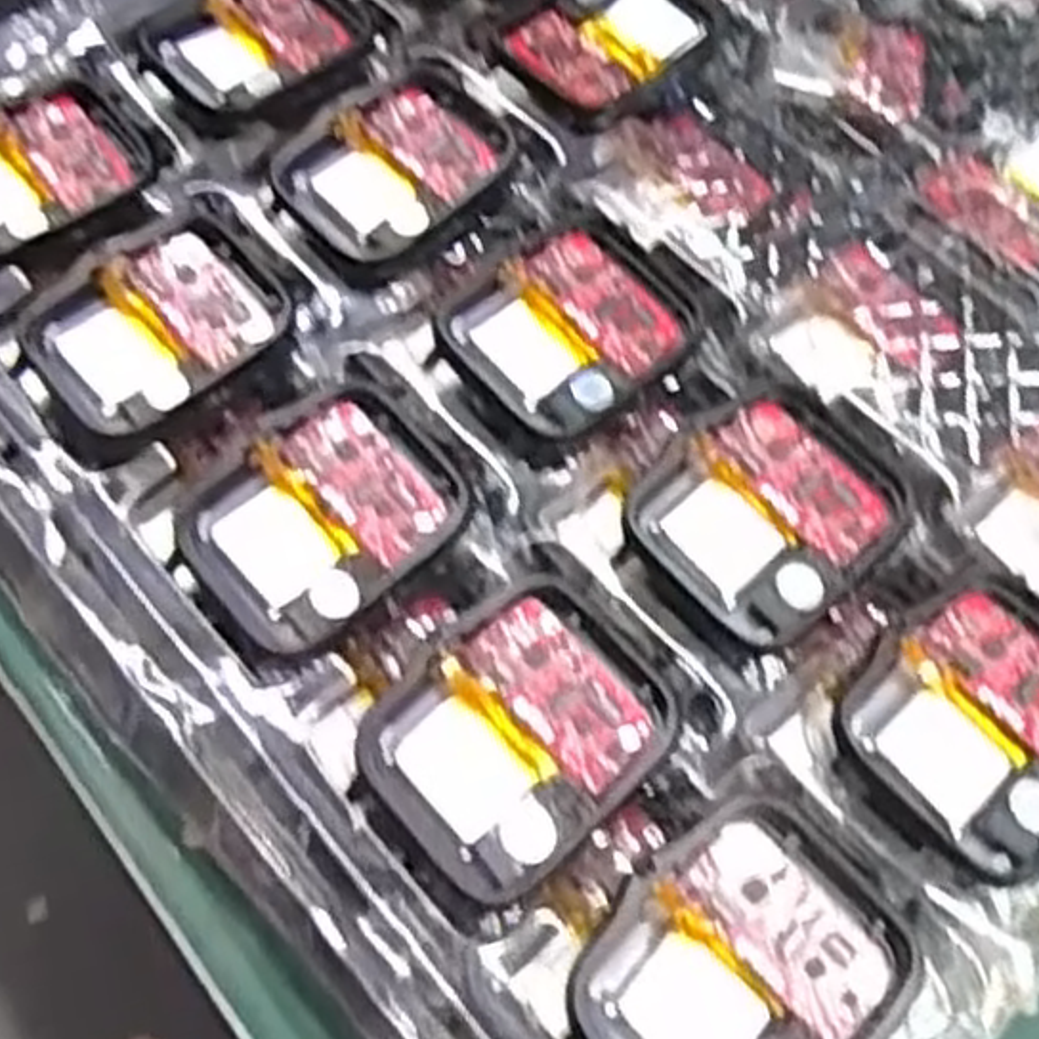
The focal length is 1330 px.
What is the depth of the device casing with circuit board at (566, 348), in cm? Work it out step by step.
Edges: (487, 399), (643, 258)
True size ≈ 3.9 cm
Apparent size = √((643 - 487)² + (399 - 258)²) = 210 px
Distance from the camera = focal length × true size / apparent size = 1330 × 3.9 / 210 = 24.7 cm
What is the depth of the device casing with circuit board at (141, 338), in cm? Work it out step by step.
Edges: (52, 406), (251, 258)
True size ≈ 4.6 cm
Apparent size = √((251 - 52)² + (406 - 258)²) = 248 px
Distance from the camera = focal length × true size / apparent size = 1330 × 4.6 / 248 = 24.7 cm
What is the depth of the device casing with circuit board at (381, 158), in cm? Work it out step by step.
Edges: (317, 242), (483, 105)
True size ≈ 4.4 cm
Apparent size = √((483 - 317)² + (242 - 105)²) = 215 px
Distance from the camera = focal length × true size / apparent size = 1330 × 4.4 / 215 = 27.2 cm
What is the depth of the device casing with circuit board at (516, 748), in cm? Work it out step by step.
Edges: (616, 641), (410, 848)
True size ≈ 4.5 cm
Apparent size = √((616 - 410)² + (848 - 641)²) = 292 px
Distance from the camera = focal length × true size / apparent size = 1330 × 4.5 / 292 = 20.5 cm
